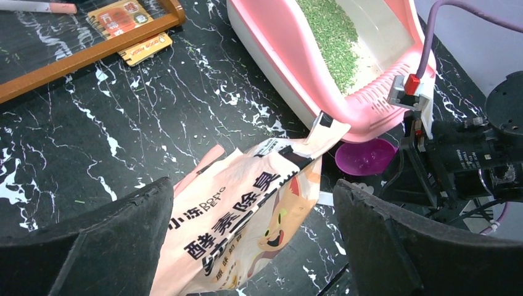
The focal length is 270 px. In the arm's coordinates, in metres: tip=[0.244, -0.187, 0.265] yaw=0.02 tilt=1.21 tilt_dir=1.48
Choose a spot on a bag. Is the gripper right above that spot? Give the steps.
Bag: at (245, 197)
Spot straight below the gripper: (219, 204)
Gap right in the image ≈ 0.021 m
Gap up in the image ≈ 0.006 m
Image right, in the arm's axes = (cos(yaw), sin(yaw)) = (cos(0.02), sin(0.02)) = (1.000, 0.020)
Image up, in the arm's axes = (-sin(yaw), cos(yaw)) = (-0.020, 1.000)
Move = gap right · image right + gap up · image up = 0.021 · (1.000, 0.020) + 0.006 · (-0.020, 1.000) = (0.021, 0.006) m
Target = tip + move = (0.244, -0.187) + (0.021, 0.006) = (0.265, -0.181) m
Distance to move = √(0.021² + 0.006²) = 0.022 m
Lined up (within 0.02 m)? 0.022 ≥ 0.02, so no
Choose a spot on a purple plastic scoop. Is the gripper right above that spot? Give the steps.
Purple plastic scoop: at (364, 158)
Spot straight below the gripper: (219, 204)
Gap right in the image ≈ 0.260 m
Gap up in the image ≈ 0.098 m
Image right, in the arm's axes = (cos(yaw), sin(yaw)) = (cos(0.02), sin(0.02)) = (1.000, 0.020)
Image up, in the arm's axes = (-sin(yaw), cos(yaw)) = (-0.020, 1.000)
Move = gap right · image right + gap up · image up = 0.260 · (1.000, 0.020) + 0.098 · (-0.020, 1.000) = (0.258, 0.103) m
Target = tip + move = (0.244, -0.187) + (0.258, 0.103) = (0.502, -0.084) m
Distance to move = √(0.258² + 0.103²) = 0.278 m
Lined up (within 0.02 m)? 0.278 ≥ 0.02, so no
